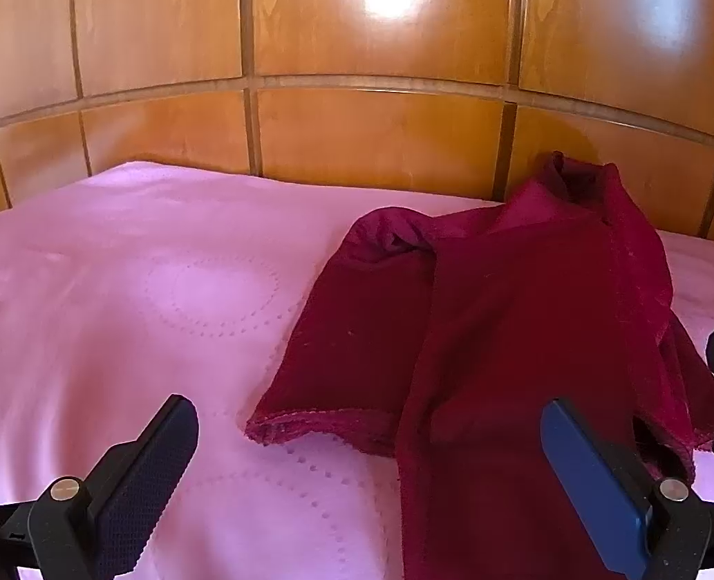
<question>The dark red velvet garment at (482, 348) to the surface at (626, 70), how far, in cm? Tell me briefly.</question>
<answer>Roughly 56.5 centimetres.</answer>
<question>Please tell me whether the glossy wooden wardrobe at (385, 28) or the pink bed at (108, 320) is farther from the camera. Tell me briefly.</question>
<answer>The glossy wooden wardrobe sits farther back.</answer>
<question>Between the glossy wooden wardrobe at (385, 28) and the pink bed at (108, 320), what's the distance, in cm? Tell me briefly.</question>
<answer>Looks like 54.4 centimetres.</answer>
